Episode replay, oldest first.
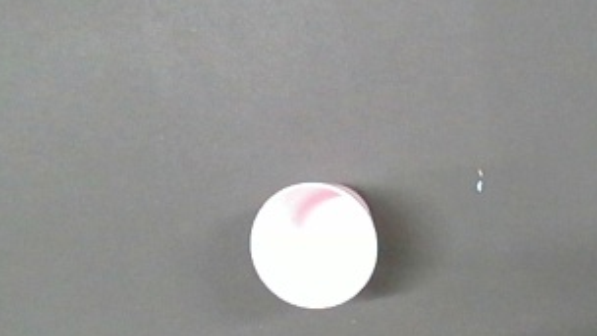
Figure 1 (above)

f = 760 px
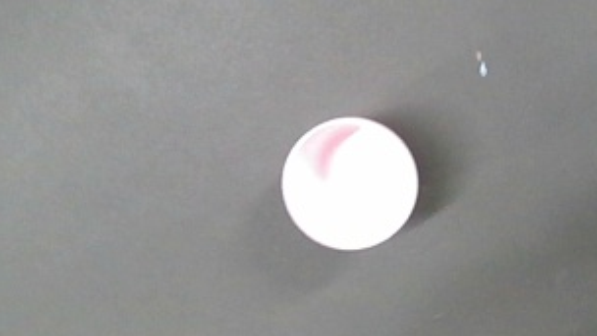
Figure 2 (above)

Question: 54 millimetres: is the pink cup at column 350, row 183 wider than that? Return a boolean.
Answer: true

